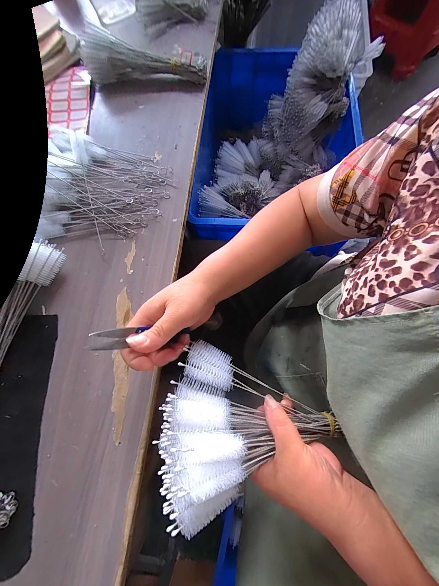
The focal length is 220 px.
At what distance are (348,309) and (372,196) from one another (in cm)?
11.8

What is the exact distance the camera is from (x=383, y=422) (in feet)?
0.543

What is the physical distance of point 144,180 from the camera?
374mm

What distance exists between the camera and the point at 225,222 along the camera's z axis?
50.6 centimetres

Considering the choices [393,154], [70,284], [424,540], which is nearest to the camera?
[424,540]

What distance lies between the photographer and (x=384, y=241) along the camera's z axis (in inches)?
6.74

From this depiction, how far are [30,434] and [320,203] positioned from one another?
46.7cm

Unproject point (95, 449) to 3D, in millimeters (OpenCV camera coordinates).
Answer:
(-153, 193, 276)

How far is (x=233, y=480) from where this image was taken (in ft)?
0.606

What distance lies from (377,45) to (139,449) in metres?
0.866

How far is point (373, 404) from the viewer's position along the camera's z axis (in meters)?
0.170

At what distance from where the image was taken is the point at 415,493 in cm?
14.8

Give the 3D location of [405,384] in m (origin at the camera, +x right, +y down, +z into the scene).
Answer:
(0.125, 0.061, 0.150)

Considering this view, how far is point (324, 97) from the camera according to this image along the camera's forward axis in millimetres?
575

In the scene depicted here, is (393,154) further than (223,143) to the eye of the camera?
No

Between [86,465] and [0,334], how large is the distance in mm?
207

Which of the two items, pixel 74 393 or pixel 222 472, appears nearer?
pixel 222 472

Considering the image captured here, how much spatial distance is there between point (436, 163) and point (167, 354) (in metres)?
0.271

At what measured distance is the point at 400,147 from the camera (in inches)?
7.48

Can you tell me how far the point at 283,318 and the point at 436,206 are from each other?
25.1 cm

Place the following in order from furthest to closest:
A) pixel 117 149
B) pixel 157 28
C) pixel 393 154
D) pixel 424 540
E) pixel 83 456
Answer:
1. pixel 157 28
2. pixel 117 149
3. pixel 83 456
4. pixel 393 154
5. pixel 424 540

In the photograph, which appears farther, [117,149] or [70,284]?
[117,149]

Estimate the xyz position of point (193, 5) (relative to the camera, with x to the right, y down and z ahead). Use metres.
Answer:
(-0.053, -0.577, 0.451)
